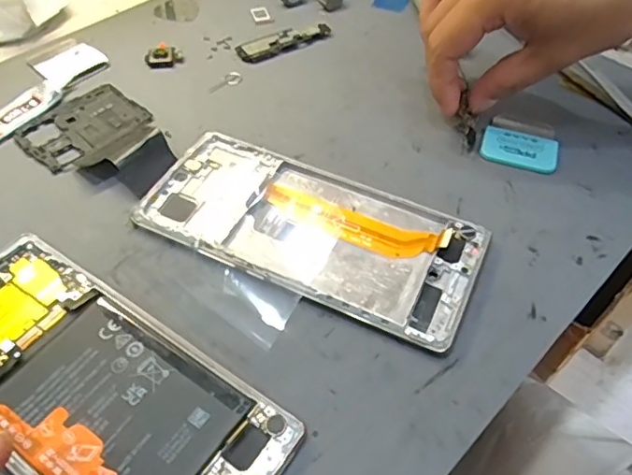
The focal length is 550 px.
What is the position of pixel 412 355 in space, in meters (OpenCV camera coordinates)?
(0.040, 0.049, 0.227)

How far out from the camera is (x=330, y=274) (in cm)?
25.0

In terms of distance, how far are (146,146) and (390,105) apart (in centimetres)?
14.2

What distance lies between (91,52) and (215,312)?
21.2 cm

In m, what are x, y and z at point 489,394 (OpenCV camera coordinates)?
(0.069, 0.062, 0.218)

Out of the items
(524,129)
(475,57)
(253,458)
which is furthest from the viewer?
(475,57)

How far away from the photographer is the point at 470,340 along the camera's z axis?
9.14 inches

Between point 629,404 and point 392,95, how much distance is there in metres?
1.02

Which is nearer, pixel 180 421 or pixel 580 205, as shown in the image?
pixel 180 421

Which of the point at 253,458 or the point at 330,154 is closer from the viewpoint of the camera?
the point at 253,458

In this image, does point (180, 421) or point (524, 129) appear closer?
point (180, 421)

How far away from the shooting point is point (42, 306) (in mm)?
232

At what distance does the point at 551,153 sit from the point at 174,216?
0.20 metres

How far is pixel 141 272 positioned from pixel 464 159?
179 millimetres

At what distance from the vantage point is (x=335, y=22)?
15.28 inches

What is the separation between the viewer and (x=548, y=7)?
9.55 inches

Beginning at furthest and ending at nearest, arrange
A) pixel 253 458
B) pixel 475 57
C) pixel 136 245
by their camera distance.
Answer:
pixel 475 57, pixel 136 245, pixel 253 458

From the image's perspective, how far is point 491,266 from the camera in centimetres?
25.5

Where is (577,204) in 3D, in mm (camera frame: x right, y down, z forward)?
(134, -17, 282)

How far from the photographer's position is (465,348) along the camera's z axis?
230 mm

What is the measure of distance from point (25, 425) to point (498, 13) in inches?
10.25

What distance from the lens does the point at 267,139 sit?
1.017 feet

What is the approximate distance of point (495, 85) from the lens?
291 mm
